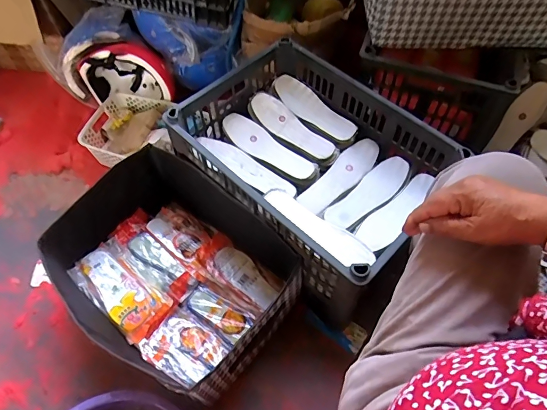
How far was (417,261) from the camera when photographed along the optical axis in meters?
0.45

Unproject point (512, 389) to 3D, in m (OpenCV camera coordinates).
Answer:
(0.126, 0.098, 0.207)

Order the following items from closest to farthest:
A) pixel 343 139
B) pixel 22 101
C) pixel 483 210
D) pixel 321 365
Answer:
pixel 483 210 < pixel 321 365 < pixel 343 139 < pixel 22 101

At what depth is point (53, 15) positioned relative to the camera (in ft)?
3.67

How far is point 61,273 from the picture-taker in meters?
0.75

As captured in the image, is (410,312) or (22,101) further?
(22,101)

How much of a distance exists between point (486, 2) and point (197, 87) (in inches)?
28.27

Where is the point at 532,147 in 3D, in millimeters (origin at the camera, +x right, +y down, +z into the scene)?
(608, -136, 919)

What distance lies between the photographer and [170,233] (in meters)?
0.92

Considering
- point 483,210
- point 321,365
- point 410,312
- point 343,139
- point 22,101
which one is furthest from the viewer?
point 22,101

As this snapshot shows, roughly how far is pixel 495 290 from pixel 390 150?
503mm

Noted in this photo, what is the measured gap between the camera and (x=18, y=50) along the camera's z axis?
4.042 ft

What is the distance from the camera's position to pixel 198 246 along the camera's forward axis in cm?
89.6

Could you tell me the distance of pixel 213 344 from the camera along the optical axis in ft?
2.58

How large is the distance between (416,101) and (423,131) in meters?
0.23

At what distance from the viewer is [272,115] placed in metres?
0.91

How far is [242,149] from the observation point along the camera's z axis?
34.32 inches

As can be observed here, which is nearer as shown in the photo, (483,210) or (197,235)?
(483,210)

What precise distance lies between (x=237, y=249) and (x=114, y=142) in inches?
18.53

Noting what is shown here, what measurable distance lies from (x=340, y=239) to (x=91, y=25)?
0.85 meters

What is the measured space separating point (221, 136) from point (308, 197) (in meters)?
0.25

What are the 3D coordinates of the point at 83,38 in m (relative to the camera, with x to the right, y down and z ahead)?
(-0.472, -0.414, 1.023)

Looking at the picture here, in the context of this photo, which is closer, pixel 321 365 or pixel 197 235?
pixel 321 365
